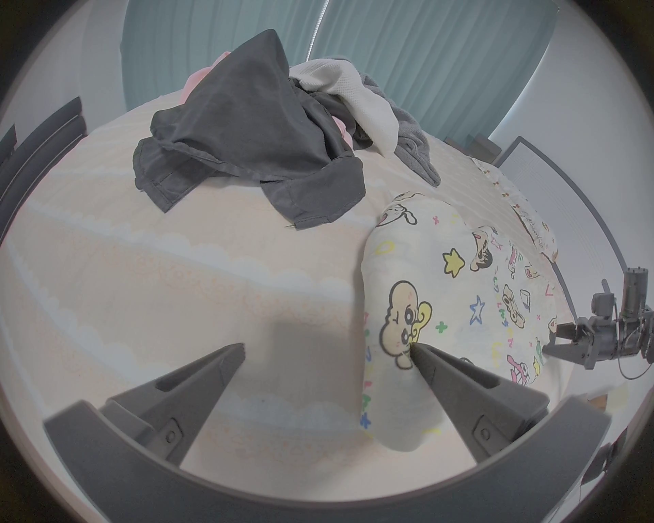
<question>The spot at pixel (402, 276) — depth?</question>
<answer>9.5 cm</answer>
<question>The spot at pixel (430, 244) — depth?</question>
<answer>10.9 cm</answer>
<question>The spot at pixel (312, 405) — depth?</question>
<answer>7.3 cm</answer>
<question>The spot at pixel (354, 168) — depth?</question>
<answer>18.2 cm</answer>
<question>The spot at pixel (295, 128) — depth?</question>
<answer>13.0 cm</answer>
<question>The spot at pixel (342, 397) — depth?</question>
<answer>7.9 cm</answer>
